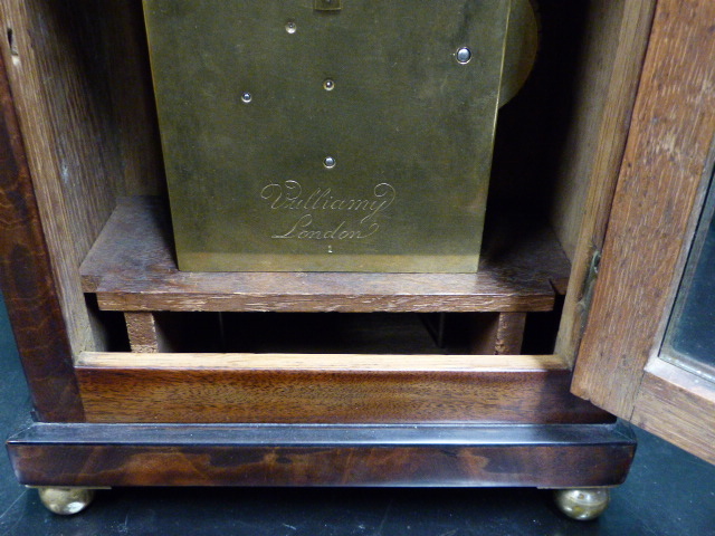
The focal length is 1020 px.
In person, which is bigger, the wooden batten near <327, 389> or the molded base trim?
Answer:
The molded base trim, at its longest.
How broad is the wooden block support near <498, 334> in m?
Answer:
Maybe 0.017 m.
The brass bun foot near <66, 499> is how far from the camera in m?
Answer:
Maybe 0.416 m.
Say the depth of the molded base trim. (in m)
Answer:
The molded base trim sits about 0.400 m away.
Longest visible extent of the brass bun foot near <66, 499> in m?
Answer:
Looks like 0.021 m.
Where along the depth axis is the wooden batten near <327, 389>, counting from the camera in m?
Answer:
Looks like 0.398 m.
